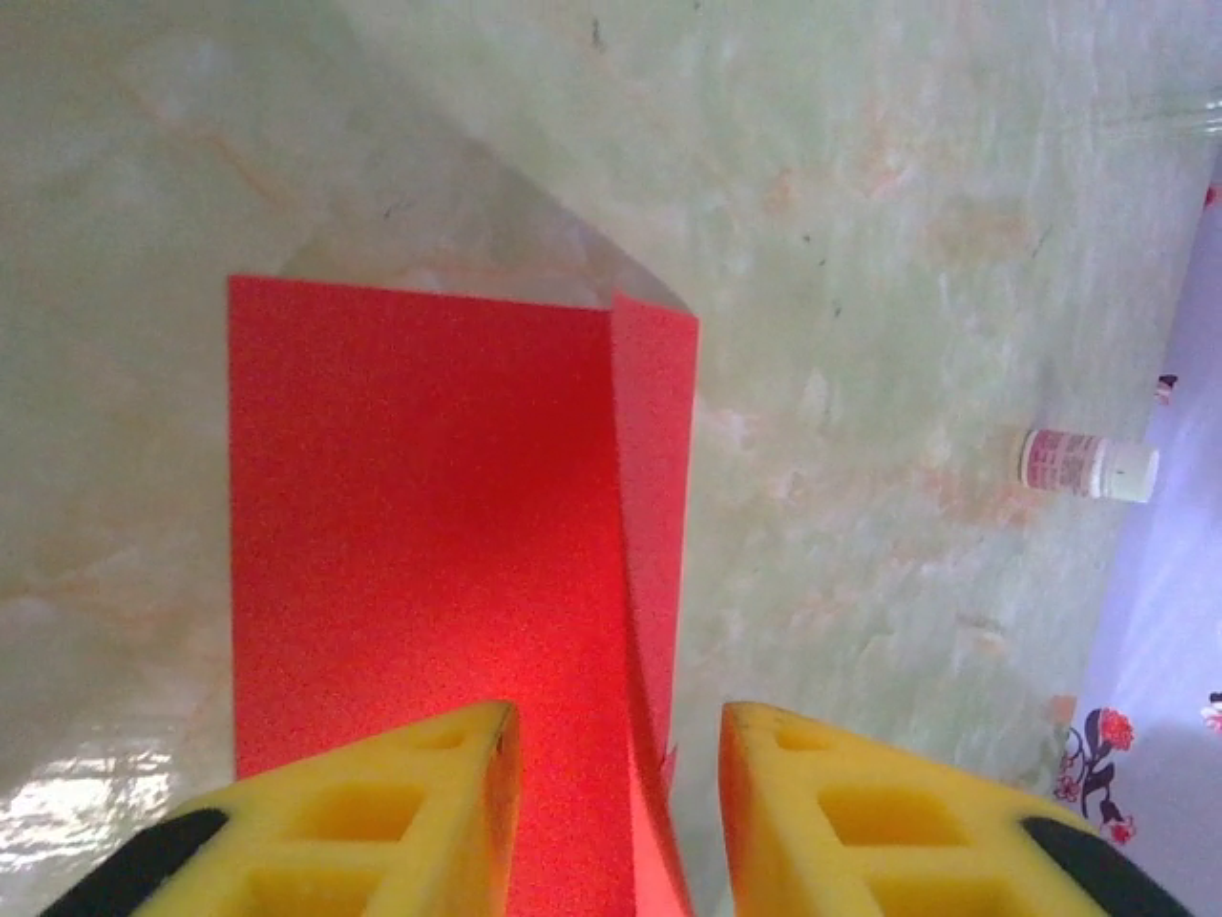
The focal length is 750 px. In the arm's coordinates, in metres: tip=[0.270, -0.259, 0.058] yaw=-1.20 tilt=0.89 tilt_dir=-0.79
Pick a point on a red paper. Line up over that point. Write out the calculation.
Red paper: at (443, 495)
Spot straight below the gripper: (432, 605)
Gap right in the image ≈ 0.004 m
Gap up in the image ≈ 0.018 m
Image right, in the arm's axes = (cos(yaw), sin(yaw)) = (cos(-1.20), sin(-1.20)) = (0.362, -0.932)
Image up, in the arm's axes = (-sin(yaw), cos(yaw)) = (0.932, 0.362)
Move = gap right * image right + gap up * image up = 0.004 * (0.362, -0.932) + 0.018 * (0.932, 0.362) = (0.018, 0.003) m
Goal = tip + move = (0.270, -0.259) + (0.018, 0.003) = (0.288, -0.256) m
Distance to move = sqrt(0.018^2 + 0.003^2) = 0.018 m
Already lined up (within 0.02 m)? 0.018 < 0.02, so yes
